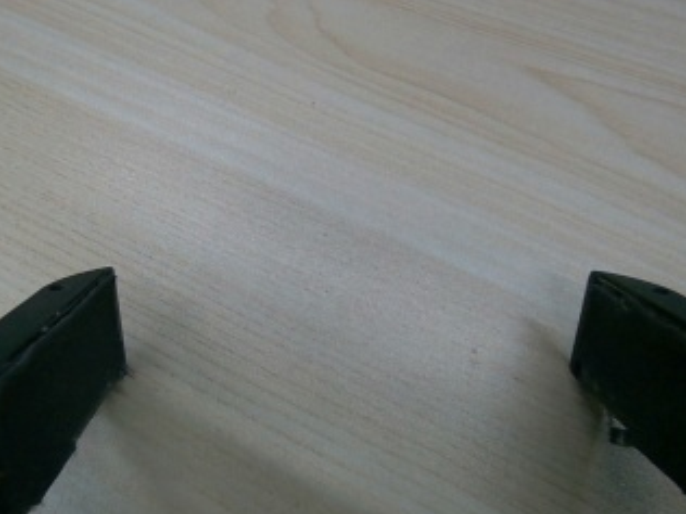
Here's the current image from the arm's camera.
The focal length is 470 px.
In the depth comparison of point <294, 452> and point <111, 142>, the closer one is point <294, 452>.
Point <491, 270> lies at roughly 112 mm from the camera.
The picture puts point <7, 46> at a depth of 134 mm.
Seen from the camera, point <352, 189> lies at a depth of 119 mm.
In the real scene, point <634, 94> and point <491, 270> are separated by 75 mm, point to point.
The range from the camera to point <634, 94> is 141 mm.
